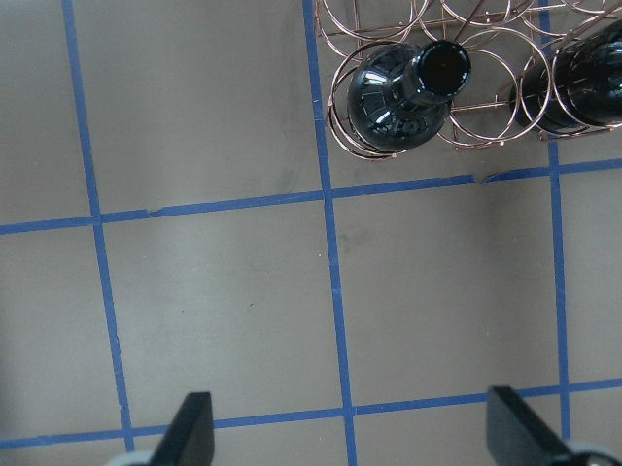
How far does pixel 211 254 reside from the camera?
476mm

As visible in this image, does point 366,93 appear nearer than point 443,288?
Yes

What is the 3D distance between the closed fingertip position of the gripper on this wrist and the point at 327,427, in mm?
371

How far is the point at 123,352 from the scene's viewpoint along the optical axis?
19.17 inches

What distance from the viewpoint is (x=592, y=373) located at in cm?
48.7

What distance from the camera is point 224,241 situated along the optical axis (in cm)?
47.4

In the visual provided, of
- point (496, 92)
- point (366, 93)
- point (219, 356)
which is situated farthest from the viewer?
point (219, 356)

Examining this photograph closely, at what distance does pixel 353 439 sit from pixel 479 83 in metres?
0.40

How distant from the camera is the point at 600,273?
18.73 inches

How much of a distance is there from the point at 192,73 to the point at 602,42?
0.36 m

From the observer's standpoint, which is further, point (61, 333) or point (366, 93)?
point (61, 333)

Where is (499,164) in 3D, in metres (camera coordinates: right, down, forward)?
(0.189, -0.068, 0.465)

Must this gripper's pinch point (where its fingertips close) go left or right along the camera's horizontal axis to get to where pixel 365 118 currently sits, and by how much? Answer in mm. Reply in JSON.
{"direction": "right", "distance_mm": 23}

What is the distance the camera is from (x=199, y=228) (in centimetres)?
47.3

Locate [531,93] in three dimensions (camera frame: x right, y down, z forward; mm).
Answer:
(189, -120, 395)

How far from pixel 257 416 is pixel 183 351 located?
4.27 inches

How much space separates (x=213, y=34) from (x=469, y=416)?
19.25 inches

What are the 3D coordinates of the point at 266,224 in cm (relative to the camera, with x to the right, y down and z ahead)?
(-5.3, -0.6, 47.2)

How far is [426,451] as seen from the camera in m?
0.50

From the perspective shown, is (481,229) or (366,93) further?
(481,229)

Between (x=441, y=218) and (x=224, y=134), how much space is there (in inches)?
9.52

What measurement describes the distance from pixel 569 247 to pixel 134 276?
461 millimetres

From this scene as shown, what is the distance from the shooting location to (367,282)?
1.569 feet

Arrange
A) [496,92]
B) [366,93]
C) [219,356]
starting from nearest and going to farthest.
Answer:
[366,93] → [496,92] → [219,356]

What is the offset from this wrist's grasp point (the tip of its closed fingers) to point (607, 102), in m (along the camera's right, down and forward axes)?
(0.194, -0.150, 0.155)

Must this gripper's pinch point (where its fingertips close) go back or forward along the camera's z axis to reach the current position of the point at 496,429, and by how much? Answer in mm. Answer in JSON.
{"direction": "back", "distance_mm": 22}

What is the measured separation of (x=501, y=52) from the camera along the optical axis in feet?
1.49
